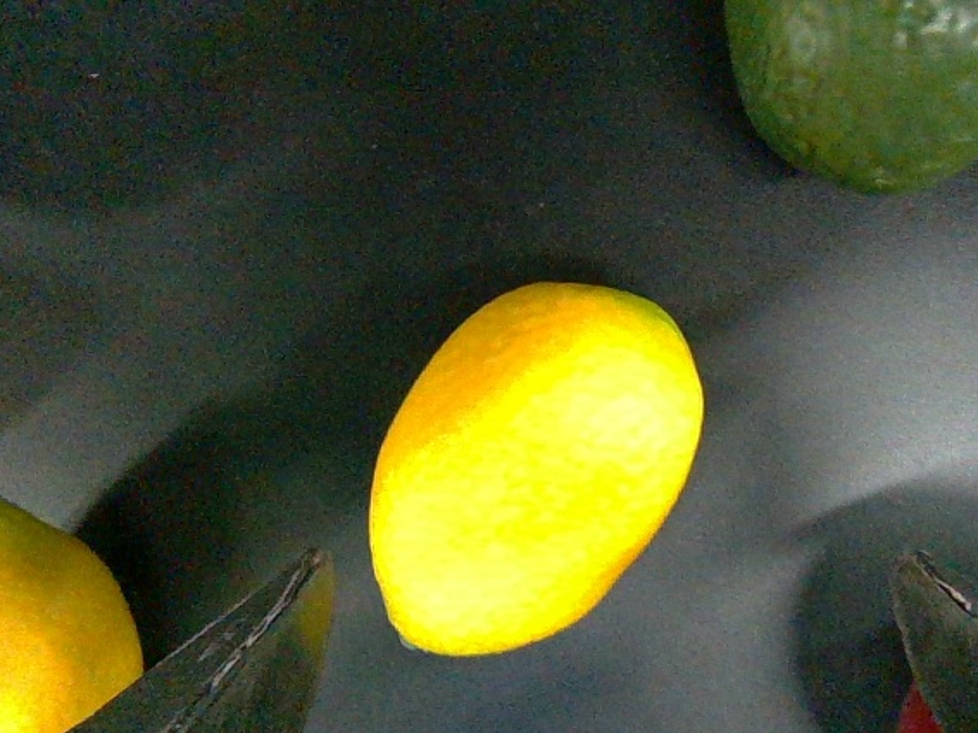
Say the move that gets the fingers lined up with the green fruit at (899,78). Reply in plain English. Needs 46 mm right and 63 mm up to point at the green fruit at (899,78).
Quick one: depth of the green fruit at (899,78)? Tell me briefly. Close to 105 mm.
